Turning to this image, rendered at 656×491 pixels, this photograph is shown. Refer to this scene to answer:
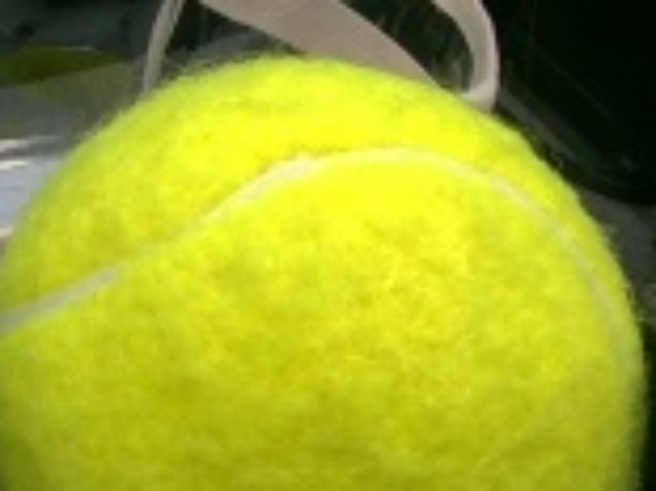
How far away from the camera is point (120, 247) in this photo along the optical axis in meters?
0.076

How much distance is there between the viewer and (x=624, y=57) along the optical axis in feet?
5.121

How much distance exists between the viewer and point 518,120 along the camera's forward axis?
5.552ft

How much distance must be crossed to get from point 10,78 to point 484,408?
346 millimetres

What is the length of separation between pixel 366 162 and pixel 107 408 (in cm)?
2.9

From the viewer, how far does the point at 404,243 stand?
74 millimetres

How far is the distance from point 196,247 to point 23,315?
19mm

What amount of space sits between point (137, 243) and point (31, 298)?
1.3 centimetres

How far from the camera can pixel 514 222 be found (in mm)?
79

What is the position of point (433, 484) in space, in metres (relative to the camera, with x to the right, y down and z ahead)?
(0.008, 0.019, 0.073)

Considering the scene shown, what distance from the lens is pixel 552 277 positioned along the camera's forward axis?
80mm

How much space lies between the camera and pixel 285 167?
76 mm

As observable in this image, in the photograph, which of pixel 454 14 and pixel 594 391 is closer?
pixel 594 391

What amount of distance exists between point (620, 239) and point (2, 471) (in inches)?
63.16

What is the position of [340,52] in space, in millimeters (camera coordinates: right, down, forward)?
(4, -74, 361)

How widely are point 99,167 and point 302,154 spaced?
0.019 meters

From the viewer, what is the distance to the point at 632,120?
165.4 centimetres

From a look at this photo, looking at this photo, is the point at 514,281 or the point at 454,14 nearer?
the point at 514,281

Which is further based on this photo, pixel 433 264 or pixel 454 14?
pixel 454 14

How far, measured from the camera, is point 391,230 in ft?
0.244

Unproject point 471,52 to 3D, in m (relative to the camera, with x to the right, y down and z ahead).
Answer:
(0.045, -0.062, 0.306)
